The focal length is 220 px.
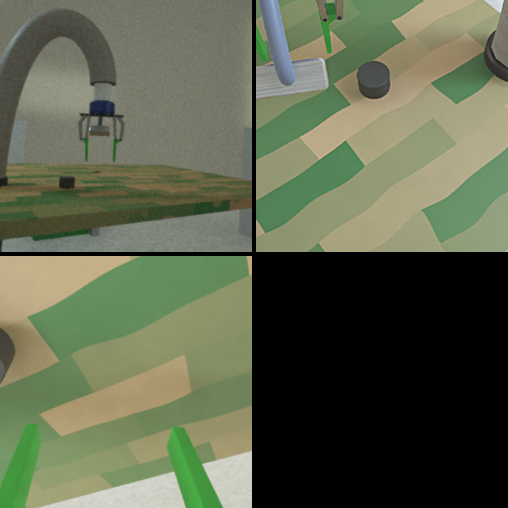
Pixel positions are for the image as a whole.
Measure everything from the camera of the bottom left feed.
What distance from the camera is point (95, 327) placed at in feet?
0.527

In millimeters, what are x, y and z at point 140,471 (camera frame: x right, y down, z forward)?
(16, 114, 289)

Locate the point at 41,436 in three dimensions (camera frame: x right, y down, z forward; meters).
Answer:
(-0.090, 0.059, 0.226)

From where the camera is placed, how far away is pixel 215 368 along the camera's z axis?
0.200 meters

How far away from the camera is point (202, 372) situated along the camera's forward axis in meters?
0.201

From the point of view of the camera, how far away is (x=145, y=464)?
11.02 inches

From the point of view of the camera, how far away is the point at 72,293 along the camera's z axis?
14.3cm

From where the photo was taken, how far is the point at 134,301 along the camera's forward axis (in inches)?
6.05

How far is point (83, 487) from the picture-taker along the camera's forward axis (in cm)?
30.0

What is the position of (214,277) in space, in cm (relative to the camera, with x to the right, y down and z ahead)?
(5.6, -6.8, 15.2)

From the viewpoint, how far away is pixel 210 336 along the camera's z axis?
180 millimetres

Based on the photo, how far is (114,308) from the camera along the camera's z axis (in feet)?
0.506
